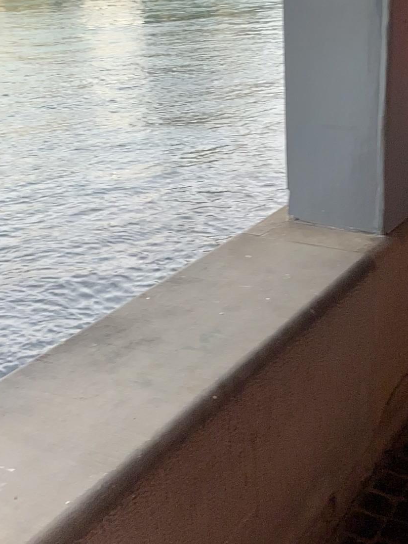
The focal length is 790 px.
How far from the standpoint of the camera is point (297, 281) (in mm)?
1951

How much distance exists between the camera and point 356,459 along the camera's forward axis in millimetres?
2155

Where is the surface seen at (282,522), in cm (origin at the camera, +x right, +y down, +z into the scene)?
(18, 57, 181)

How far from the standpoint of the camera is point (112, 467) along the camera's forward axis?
4.32 ft

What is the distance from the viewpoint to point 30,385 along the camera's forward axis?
5.29 ft

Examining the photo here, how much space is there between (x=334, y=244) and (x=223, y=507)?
87cm

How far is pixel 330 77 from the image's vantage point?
2199mm

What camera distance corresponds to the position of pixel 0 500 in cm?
125

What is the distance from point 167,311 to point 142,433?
487 millimetres

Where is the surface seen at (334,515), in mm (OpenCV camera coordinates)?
(340, 634, 2070)

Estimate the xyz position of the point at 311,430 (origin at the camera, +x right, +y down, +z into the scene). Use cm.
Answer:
(25, 37, 185)

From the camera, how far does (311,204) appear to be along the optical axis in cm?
236

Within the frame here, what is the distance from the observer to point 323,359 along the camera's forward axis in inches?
72.5

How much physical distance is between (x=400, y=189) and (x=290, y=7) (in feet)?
2.00

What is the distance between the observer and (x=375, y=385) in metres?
2.17

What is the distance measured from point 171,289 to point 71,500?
2.64ft
